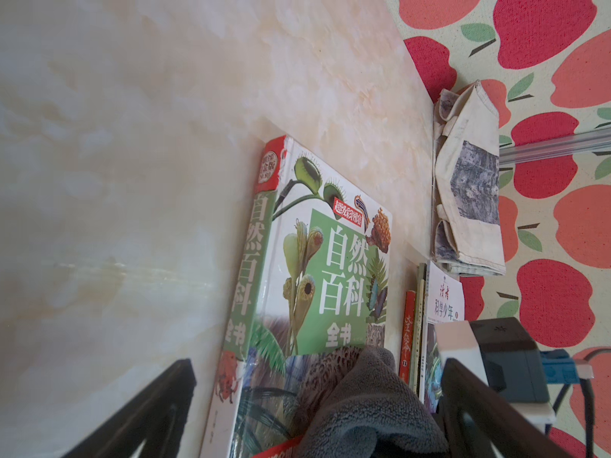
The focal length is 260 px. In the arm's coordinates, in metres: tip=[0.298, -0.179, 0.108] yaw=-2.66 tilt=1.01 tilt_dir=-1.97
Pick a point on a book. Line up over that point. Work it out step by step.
Book: at (311, 291)
Going straight down, the gripper lands at: (197, 324)
Offset right in the image ≈ 0.071 m
Offset up in the image ≈ 0.013 m
Image right, in the arm's axes = (cos(yaw), sin(yaw)) = (cos(-2.66), sin(-2.66)) = (-0.886, -0.463)
Image up, in the arm's axes = (-sin(yaw), cos(yaw)) = (0.463, -0.886)
Move = offset right * image right + offset up * image up = 0.071 * (-0.886, -0.463) + 0.013 * (0.463, -0.886) = (-0.057, -0.044) m
New position = tip + move = (0.298, -0.179) + (-0.057, -0.044) = (0.241, -0.223) m
Distance to move = sqrt((-0.057)^2 + (-0.044)^2) = 0.072 m
Lined up before moving (within 0.02 m)? 0.072 >= 0.02, so no
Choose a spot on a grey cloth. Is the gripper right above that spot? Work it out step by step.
Grey cloth: at (372, 418)
Going straight down, the gripper lands at: (197, 324)
Offset right in the image ≈ 0.075 m
Offset up in the image ≈ -0.056 m
Image right, in the arm's axes = (cos(yaw), sin(yaw)) = (cos(-2.66), sin(-2.66)) = (-0.886, -0.463)
Image up, in the arm's axes = (-sin(yaw), cos(yaw)) = (0.463, -0.886)
Move = offset right * image right + offset up * image up = 0.075 * (-0.886, -0.463) + (-0.056) * (0.463, -0.886) = (-0.092, 0.015) m
New position = tip + move = (0.298, -0.179) + (-0.092, 0.015) = (0.206, -0.164) m
Distance to move = sqrt((-0.092)^2 + 0.015^2) = 0.093 m
Lined up (within 0.02 m)? 0.093 >= 0.02, so no
